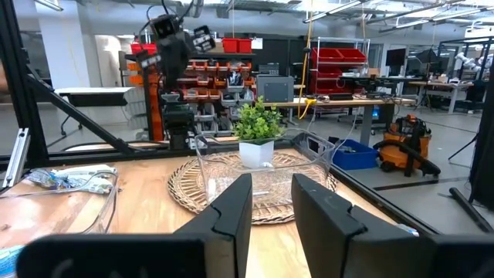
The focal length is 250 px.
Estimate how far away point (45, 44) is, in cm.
439.3
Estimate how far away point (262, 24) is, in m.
5.10
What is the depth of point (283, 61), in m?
4.79
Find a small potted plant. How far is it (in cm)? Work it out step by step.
Position in the image: (258, 130)
Edge pixels: (234, 125), (274, 138)
Apparent size = √((274 − 234)² + (138 − 125)²) = 42 px
Real size ≈ 10.6 cm
Distance = focal length × real size / apparent size = 250 × 10.6 / 42 = 63.1 cm
